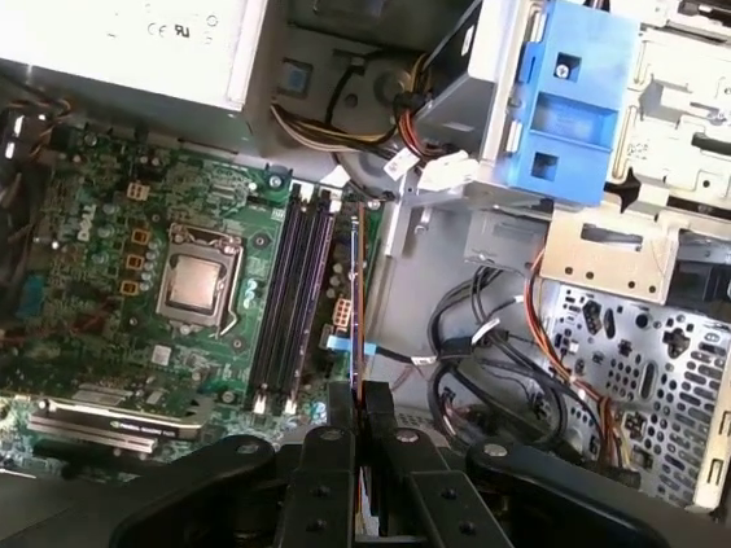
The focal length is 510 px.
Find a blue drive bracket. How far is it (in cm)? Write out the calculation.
Location: (573, 73)
Opposite edges: (546, 194), (589, 8)
Size in pixels = √((589 − 546)² + (194 − 8)²) = 191 px
Real size ≈ 8.1 cm
Depth = focal length × real size ÷ size in pixels = 510 × 8.1 ÷ 191 = 21.6 cm
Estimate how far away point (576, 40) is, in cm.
21.5
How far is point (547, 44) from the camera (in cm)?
21.4
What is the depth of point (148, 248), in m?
0.362
